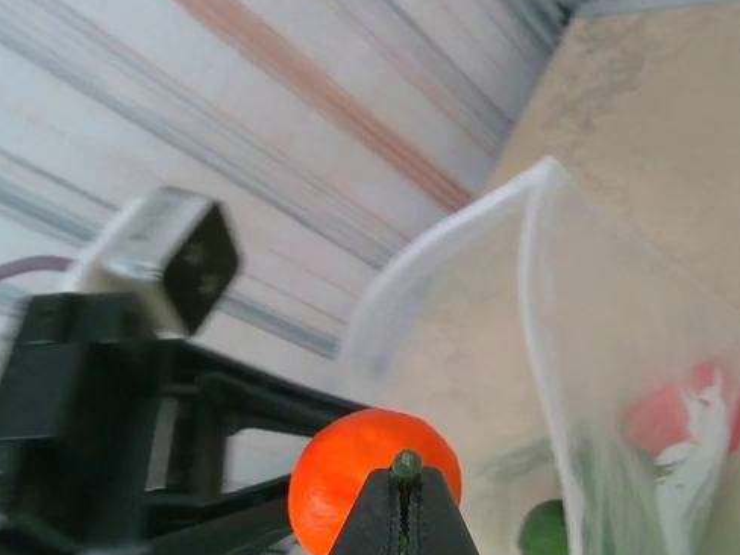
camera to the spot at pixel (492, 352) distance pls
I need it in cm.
approximately 55.4 cm
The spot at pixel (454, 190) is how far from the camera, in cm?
approximately 71.9 cm
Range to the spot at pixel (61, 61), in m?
approximately 0.481 m
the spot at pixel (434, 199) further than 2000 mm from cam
no
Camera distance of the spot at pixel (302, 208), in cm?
approximately 62.2 cm
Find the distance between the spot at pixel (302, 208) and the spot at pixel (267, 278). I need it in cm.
approximately 8.0 cm
